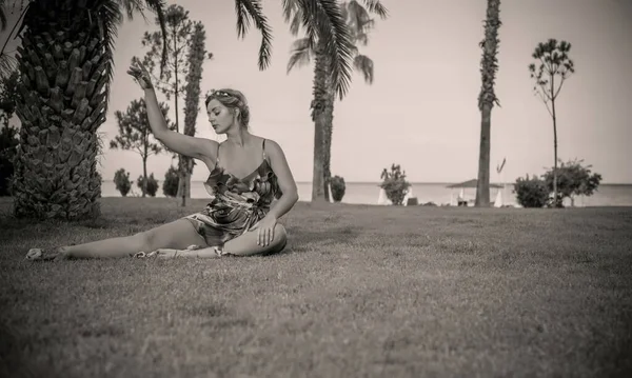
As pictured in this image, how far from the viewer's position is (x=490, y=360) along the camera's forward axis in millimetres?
2098

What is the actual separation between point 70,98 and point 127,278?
505cm

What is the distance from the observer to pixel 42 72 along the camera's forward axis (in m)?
7.47

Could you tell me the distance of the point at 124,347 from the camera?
2.18 meters

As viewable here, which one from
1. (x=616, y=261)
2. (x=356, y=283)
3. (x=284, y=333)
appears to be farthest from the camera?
(x=616, y=261)

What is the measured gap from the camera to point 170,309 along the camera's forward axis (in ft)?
9.23

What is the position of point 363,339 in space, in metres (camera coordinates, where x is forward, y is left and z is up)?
(2.33, -0.21, -0.67)

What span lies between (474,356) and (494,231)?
6677mm

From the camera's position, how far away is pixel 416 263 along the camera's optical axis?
4.74 m

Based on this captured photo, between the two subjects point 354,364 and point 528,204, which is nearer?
point 354,364

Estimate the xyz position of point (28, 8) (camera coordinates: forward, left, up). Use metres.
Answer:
(7.66, 4.19, 2.63)

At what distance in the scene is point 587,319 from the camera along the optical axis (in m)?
2.77

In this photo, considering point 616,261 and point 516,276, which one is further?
point 616,261

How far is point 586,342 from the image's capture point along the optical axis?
2363 millimetres

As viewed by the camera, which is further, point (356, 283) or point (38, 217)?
point (38, 217)

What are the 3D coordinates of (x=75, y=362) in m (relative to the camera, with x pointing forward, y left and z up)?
(2.02, 0.93, -0.67)

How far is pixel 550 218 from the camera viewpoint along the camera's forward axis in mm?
11414

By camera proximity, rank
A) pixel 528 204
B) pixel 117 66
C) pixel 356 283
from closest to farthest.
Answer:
pixel 356 283 → pixel 117 66 → pixel 528 204

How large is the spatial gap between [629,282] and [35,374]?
13.0 ft

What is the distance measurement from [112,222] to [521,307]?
22.2 feet

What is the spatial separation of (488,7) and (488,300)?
2266cm

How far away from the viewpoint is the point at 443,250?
5812 millimetres

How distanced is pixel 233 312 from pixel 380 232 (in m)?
5.55
